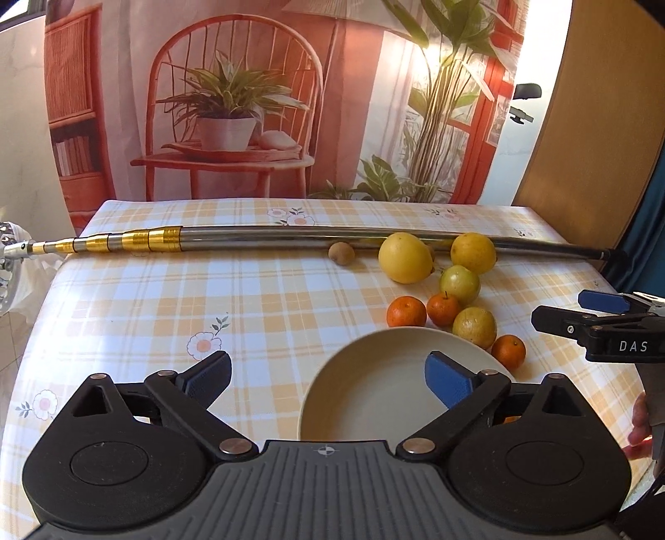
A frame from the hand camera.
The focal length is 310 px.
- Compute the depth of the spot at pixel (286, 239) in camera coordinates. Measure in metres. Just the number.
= 0.359
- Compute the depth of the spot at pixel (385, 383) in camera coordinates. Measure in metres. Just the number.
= 0.246
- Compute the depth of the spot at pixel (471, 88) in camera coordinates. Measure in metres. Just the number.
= 0.613
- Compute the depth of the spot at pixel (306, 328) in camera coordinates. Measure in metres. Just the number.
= 0.288
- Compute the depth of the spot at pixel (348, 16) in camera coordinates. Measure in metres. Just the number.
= 0.489
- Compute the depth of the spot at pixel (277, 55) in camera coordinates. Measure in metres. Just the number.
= 0.539
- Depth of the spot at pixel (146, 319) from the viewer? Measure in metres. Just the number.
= 0.264
